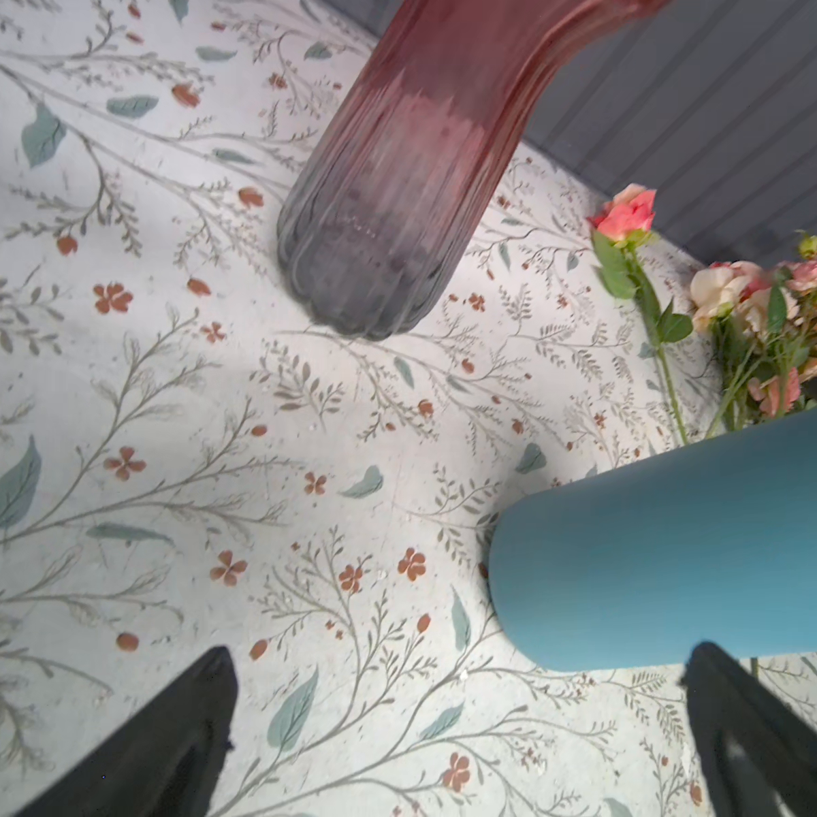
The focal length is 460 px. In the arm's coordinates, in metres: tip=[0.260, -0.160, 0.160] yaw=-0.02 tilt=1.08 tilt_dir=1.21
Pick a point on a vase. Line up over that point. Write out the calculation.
Vase: at (399, 180)
Where the gripper would land: (282, 676)
Offset right in the picture ~ -0.011 m (as if seen from straight overhead; perspective puts the point's pixel right of the landing spot)
Offset up in the picture ~ 0.181 m
Picture right, in the arm's axes = (cos(yaw), sin(yaw)) = (cos(-0.02), sin(-0.02)) = (1.000, -0.020)
Picture up, in the arm's axes = (-sin(yaw), cos(yaw)) = (0.020, 1.000)
Move = offset right * picture right + offset up * picture up = -0.011 * (1.000, -0.020) + 0.181 * (0.020, 1.000) = (-0.007, 0.181) m
New position = tip + move = (0.260, -0.160) + (-0.007, 0.181) = (0.253, 0.021) m
Length of the move = sqrt((-0.007)**2 + 0.181**2) = 0.181 m
Lined up before moving (within 0.02 m)? 0.181 >= 0.02, so no
